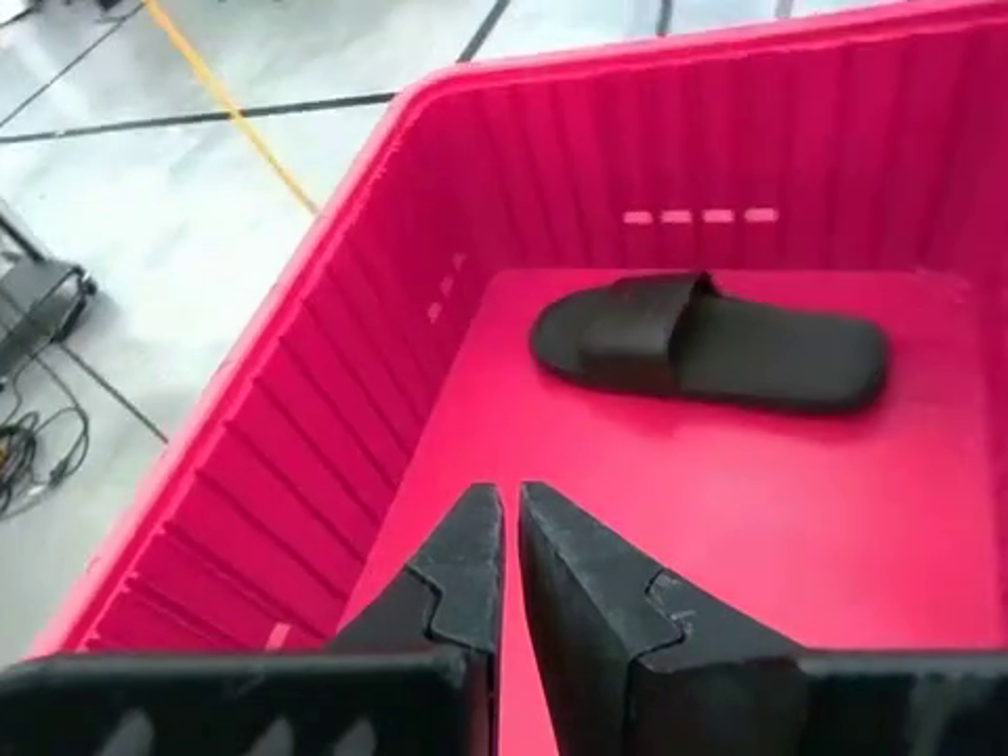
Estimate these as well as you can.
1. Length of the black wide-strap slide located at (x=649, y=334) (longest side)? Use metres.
0.253 m or so.
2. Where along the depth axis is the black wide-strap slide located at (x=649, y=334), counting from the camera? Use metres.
The depth is 0.493 m.
